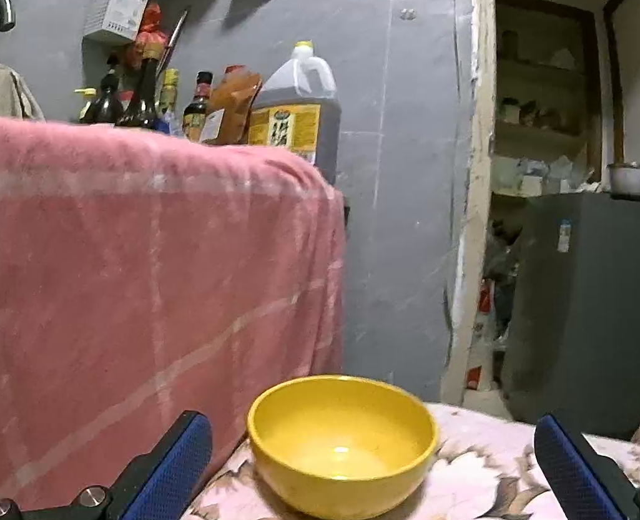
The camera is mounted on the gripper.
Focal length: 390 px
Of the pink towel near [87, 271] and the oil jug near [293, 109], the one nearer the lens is the pink towel.
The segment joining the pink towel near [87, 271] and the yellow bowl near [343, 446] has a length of 25.5 cm.
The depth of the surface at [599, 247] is 86.7 cm.
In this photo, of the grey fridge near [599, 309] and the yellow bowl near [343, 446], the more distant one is the grey fridge.
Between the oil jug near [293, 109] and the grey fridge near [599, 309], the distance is 97.2 cm.
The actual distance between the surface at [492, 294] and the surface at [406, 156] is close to 107.6 cm.
